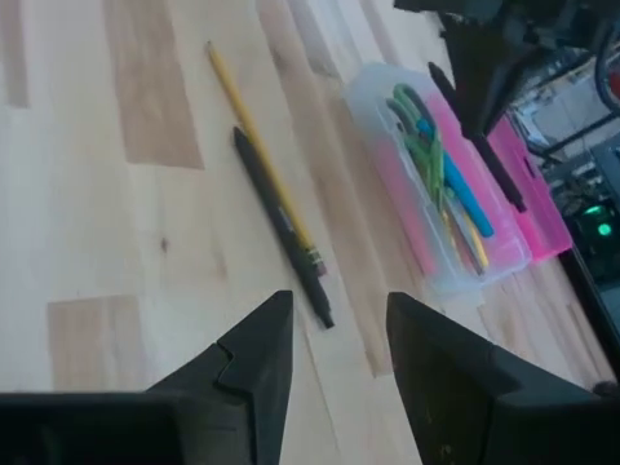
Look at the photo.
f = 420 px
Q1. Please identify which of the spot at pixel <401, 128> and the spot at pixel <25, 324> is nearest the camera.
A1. The spot at pixel <25, 324>.

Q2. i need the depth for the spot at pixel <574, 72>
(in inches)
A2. Roughly 136.2 in.

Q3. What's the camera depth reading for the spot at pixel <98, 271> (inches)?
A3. Roughly 7.6 in.

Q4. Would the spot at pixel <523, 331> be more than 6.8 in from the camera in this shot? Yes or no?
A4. Yes.

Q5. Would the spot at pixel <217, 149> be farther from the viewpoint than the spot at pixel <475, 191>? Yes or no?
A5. No.

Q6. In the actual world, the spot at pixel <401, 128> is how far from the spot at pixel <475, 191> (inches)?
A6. Roughly 4.1 in.

